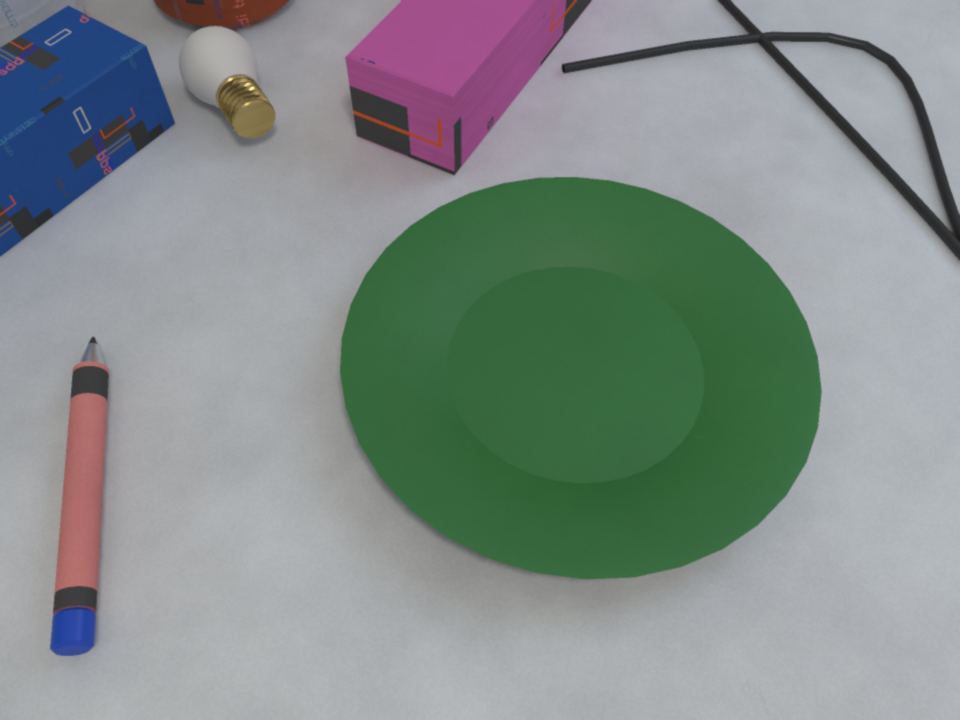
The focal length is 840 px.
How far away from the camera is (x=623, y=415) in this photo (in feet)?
0.825

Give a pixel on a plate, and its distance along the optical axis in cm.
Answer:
(580, 378), 25.8 cm

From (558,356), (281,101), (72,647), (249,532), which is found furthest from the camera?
(281,101)

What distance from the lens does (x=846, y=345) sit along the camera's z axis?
271mm

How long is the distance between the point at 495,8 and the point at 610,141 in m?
0.065

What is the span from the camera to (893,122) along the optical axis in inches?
13.01

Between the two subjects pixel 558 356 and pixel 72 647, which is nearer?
pixel 72 647

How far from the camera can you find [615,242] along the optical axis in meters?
0.282

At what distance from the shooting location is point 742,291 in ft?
0.878

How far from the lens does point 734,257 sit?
0.273 meters

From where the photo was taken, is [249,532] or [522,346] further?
[522,346]

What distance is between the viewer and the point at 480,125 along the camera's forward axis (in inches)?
12.32

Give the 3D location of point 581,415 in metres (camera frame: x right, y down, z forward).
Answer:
(0.031, 0.017, 0.251)

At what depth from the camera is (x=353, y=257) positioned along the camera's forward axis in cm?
28.9

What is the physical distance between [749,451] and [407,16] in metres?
0.194

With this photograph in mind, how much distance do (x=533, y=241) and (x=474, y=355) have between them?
4.8 cm

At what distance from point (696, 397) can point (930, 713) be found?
101 millimetres

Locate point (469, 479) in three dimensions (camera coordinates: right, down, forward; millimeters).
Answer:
(-3, 33, 232)
